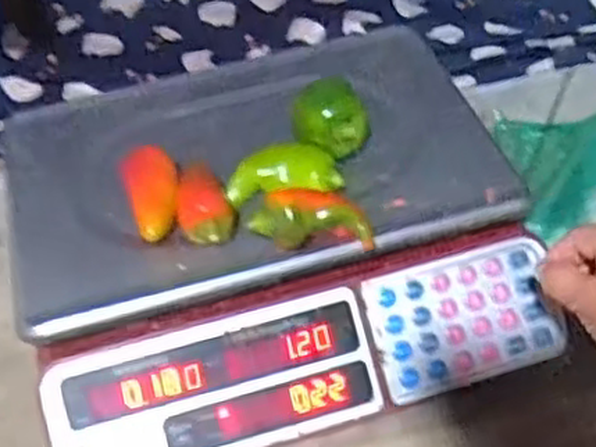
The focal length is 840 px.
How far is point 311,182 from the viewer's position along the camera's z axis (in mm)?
559

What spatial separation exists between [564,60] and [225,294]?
1.542 ft

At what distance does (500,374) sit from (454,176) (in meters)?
0.14

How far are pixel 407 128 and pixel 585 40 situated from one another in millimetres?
315

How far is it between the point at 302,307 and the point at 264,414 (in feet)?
0.24

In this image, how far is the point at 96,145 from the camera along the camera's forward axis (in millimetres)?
611

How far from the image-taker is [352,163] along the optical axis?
1.945ft

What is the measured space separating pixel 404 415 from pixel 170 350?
0.16m

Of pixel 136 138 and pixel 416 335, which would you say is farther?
pixel 136 138

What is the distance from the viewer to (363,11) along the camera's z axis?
798 millimetres

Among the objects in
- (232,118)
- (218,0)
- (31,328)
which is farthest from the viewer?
(218,0)

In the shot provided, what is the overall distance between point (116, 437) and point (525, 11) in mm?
576

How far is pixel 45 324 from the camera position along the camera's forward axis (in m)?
0.53

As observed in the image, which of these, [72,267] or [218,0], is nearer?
[72,267]

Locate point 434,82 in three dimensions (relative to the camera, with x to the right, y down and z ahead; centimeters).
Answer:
(10.6, -11.0, 65.6)

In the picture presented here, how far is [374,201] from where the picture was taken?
0.57 m

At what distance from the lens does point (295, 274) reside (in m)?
0.55

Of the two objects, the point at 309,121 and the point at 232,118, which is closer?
the point at 309,121

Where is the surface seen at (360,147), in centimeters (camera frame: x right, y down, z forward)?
(4.5, -5.4, 60.2)

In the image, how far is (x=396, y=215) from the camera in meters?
0.56

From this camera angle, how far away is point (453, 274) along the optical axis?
562 millimetres

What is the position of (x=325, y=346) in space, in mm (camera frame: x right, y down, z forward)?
(18, 80, 550)

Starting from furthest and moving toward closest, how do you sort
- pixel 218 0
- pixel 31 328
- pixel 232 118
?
1. pixel 218 0
2. pixel 232 118
3. pixel 31 328
